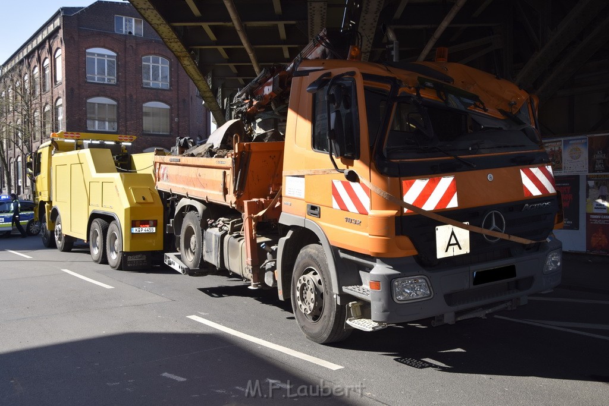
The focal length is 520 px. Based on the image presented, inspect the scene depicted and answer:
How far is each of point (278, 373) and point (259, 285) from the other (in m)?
1.82

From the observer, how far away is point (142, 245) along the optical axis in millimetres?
10023

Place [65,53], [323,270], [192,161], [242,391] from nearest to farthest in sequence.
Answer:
[242,391] < [323,270] < [192,161] < [65,53]

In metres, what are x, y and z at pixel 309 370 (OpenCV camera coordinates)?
(0.04, 1.48, 4.58)

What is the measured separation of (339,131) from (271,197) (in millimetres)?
2106

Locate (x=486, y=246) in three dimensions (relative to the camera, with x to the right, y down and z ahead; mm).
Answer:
(1600, 381, 4566)

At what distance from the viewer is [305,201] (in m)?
5.27

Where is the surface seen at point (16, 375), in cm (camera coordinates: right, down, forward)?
(-253, 152, 457)

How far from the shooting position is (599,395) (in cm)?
398

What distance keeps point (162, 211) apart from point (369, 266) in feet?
21.3

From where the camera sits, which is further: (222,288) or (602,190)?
(602,190)

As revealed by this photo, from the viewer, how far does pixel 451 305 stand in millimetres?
4391

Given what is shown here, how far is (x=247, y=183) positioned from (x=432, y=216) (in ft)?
9.15

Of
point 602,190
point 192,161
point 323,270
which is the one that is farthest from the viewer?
point 602,190

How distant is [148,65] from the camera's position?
40.1m

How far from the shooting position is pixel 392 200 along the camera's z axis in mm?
4227

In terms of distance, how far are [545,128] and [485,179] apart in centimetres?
869

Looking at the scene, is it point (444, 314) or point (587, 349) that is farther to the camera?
point (587, 349)

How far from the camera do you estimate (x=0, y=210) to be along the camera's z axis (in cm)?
1977

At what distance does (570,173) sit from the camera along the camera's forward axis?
10758mm

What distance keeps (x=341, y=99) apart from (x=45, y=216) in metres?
12.9

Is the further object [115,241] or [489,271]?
[115,241]

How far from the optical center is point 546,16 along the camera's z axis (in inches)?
391
